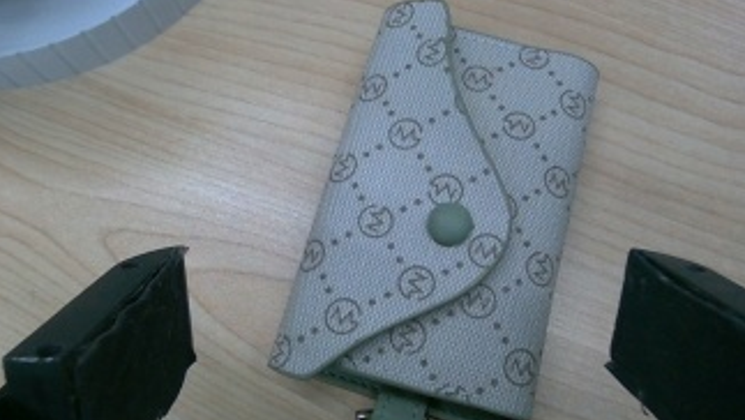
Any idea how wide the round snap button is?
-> 0.4 inches
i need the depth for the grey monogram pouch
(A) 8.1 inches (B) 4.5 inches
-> (B)
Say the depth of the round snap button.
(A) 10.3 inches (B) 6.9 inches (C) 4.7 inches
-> (C)
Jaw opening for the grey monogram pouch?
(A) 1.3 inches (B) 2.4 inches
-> (B)
